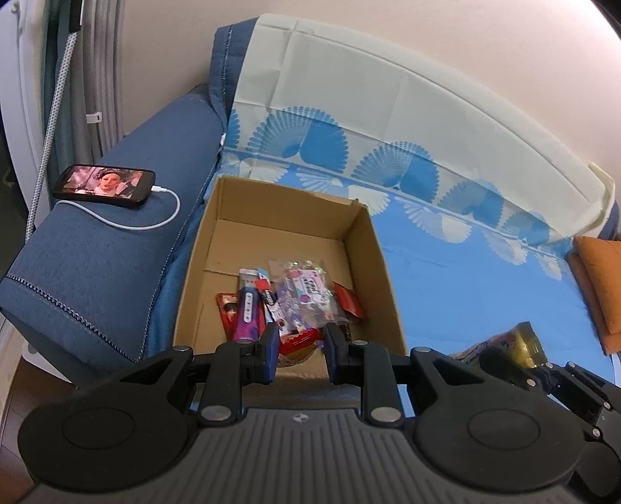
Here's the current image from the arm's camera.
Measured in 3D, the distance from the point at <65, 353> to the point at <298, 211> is 44.8 cm.
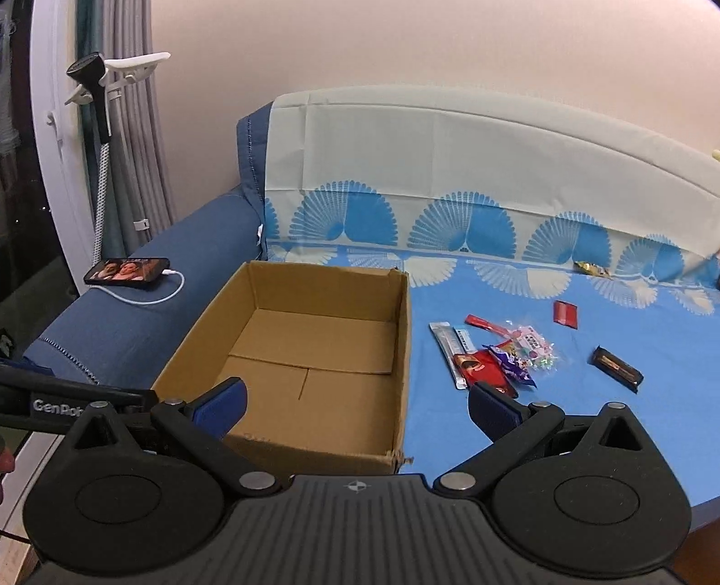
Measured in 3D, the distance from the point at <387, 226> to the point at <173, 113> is 84.8 cm.
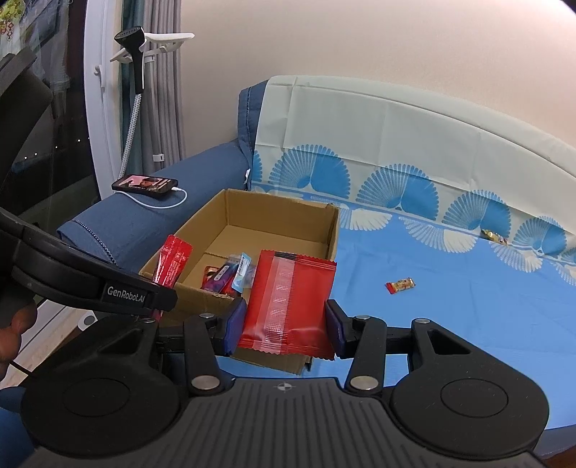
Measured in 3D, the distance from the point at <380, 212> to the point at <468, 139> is 38.8 cm.
